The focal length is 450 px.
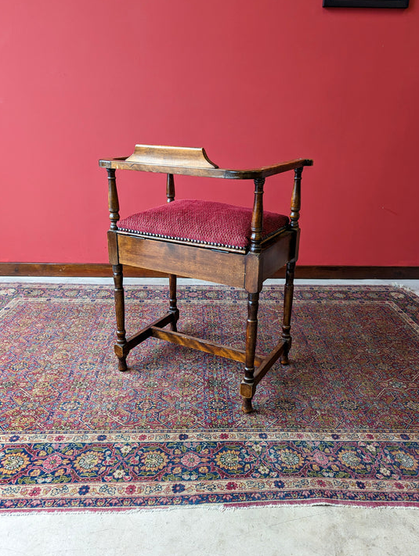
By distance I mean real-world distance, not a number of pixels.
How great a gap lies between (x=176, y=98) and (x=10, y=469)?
2.42 metres

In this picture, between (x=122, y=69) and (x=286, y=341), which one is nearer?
(x=286, y=341)

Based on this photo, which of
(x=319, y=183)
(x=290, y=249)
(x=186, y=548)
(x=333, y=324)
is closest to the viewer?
(x=186, y=548)

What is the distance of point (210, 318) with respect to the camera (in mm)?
2688

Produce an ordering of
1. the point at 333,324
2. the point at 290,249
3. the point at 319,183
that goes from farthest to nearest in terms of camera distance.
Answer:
the point at 319,183 → the point at 333,324 → the point at 290,249

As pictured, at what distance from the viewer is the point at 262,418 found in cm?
184

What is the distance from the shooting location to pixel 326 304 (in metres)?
2.92

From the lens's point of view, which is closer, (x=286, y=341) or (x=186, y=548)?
(x=186, y=548)

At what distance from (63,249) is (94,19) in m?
1.56

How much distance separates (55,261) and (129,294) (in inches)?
28.3

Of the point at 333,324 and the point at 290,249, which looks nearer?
the point at 290,249

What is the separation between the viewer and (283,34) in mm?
2883

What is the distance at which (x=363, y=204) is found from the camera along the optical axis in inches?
126

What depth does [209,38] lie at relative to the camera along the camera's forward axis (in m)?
2.90

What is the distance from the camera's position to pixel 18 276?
3343 millimetres

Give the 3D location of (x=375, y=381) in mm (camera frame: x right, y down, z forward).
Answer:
(784, 488, 2100)

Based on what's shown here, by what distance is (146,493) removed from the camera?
1.47 metres

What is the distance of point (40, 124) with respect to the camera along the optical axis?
307cm

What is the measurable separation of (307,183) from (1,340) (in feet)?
7.24

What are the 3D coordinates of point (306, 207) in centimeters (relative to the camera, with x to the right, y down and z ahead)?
(70, -51, 321)

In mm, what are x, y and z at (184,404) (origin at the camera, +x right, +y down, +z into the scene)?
(-108, 545, 1917)

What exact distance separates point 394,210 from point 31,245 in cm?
267

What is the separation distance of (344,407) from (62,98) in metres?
2.62
